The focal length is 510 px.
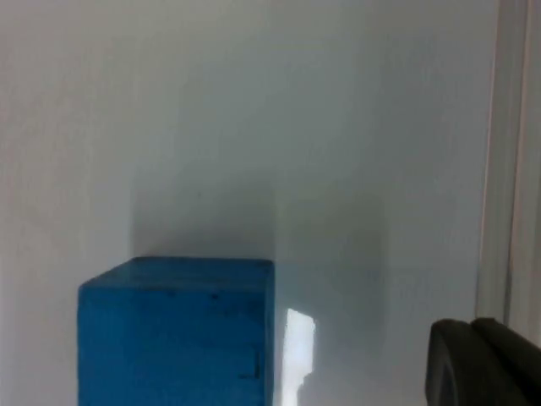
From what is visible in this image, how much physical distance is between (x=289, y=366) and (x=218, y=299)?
61mm

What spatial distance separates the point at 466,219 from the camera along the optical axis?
17.6 cm

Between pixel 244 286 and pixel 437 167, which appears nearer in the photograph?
pixel 244 286

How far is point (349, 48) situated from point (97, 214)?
0.345 feet

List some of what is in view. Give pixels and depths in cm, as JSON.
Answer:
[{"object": "blue cube", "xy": [177, 330], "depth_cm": 13.4}]

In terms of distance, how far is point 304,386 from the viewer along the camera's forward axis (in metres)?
0.183

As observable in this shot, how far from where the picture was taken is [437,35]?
0.173 meters

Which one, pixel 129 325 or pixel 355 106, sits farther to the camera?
pixel 355 106

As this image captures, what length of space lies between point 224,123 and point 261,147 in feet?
0.051

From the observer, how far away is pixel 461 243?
0.580 feet

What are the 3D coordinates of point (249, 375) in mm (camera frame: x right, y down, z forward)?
(-5, 41, 134)

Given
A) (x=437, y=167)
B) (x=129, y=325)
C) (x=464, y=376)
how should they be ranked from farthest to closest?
(x=437, y=167) > (x=129, y=325) > (x=464, y=376)

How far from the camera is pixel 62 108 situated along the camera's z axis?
0.603ft

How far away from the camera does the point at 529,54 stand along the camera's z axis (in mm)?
173

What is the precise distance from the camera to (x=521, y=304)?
0.584 feet

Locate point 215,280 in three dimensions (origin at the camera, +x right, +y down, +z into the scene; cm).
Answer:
(-1.5, 1.8, 14.6)

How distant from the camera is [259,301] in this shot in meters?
0.135
